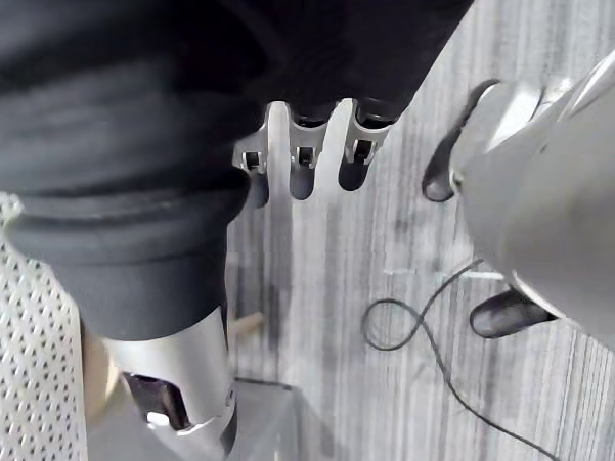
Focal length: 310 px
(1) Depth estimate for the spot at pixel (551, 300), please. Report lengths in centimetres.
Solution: Looks like 15.0 cm.
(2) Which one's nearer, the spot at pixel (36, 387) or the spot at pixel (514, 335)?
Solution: The spot at pixel (36, 387) is closer.
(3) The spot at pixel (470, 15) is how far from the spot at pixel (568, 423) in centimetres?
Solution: I get 74.0 cm.
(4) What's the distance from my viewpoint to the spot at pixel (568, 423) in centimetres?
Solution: 54.1 cm.
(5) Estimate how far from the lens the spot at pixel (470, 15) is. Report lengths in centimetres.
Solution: I'd estimate 56.4 cm.
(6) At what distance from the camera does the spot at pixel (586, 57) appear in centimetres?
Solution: The depth is 52.2 cm.
